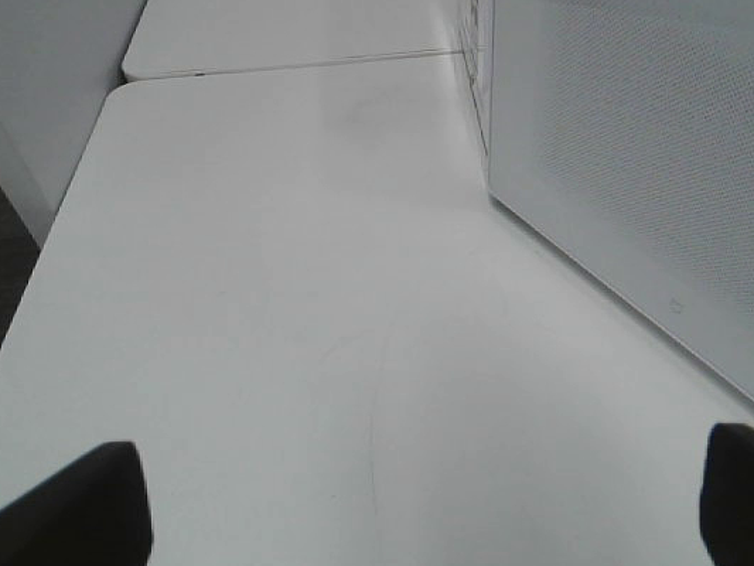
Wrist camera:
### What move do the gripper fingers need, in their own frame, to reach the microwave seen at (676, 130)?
Right: 5.3 inches, up: 0.9 inches and forward: 10.2 inches.

